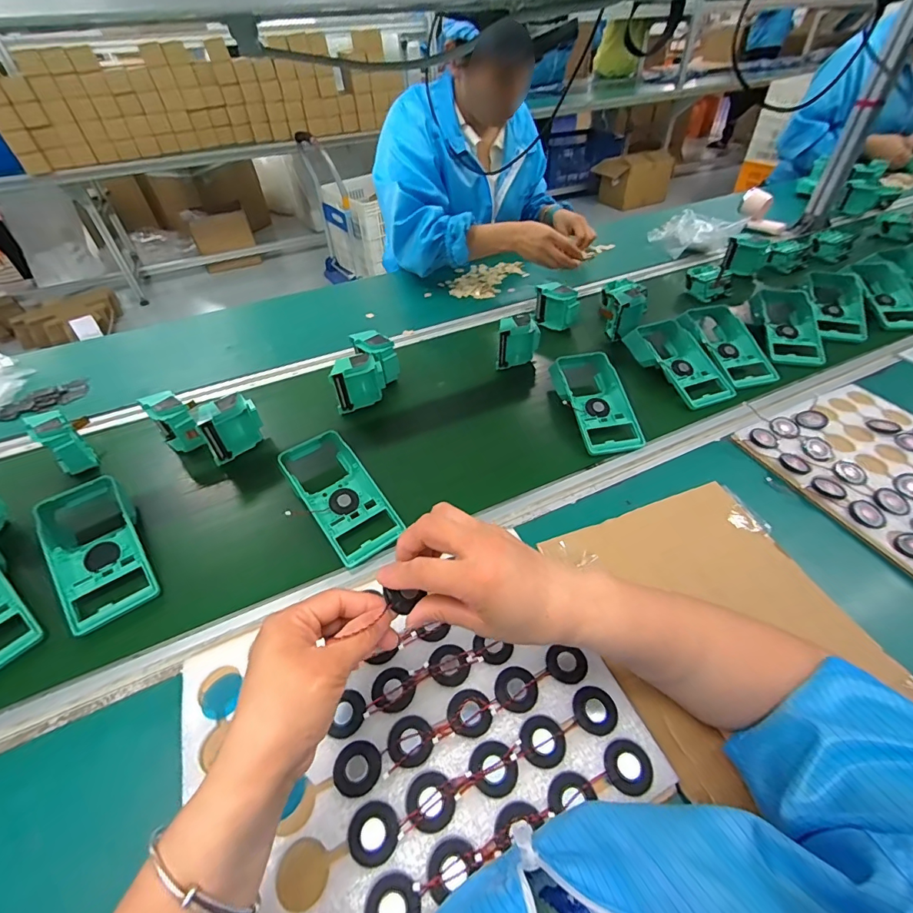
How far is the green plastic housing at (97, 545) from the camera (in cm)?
48.6
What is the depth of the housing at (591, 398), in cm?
63.5
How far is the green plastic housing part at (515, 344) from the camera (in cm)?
73.6
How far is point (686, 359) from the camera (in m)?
0.679
